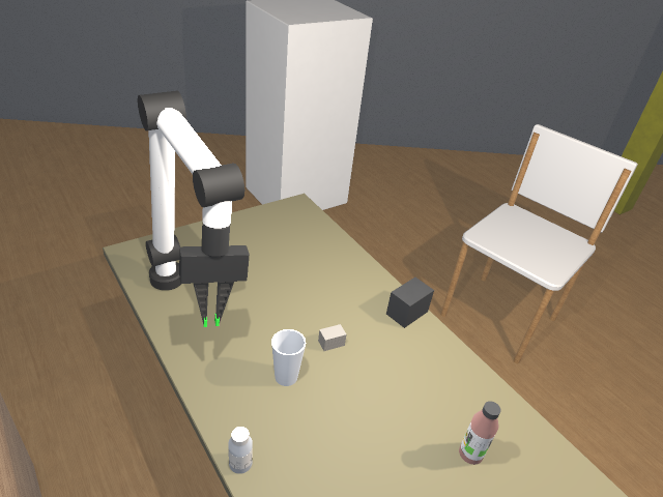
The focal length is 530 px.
1. Estimate how far from the lens the box at x=409, y=301 is. Report lengths in centimetres. Just the number.
125.9
2. Depth comparison between the bottle at x=240, y=450 and pixel x=295, y=348: which is farther?
pixel x=295, y=348
3. Tell me how far it is between the bottle at x=240, y=450 and the box at x=409, y=301. Report lengths in centimetres. Just the number.
52.9
4. how far between the block at x=332, y=338 and pixel x=91, y=342
Report lengths in centimetres. Just the number.
139.2
5. Tell me the distance between the camera and the block at x=332, y=338. Report lengths in centimetres. Just the number.
119.7
6. Which one is less deep in the scene, pixel x=647, y=403 or pixel x=294, y=380?
pixel x=294, y=380
7. Is pixel x=162, y=158 nearer to the camera than pixel x=299, y=84, or the other way round?
pixel x=162, y=158
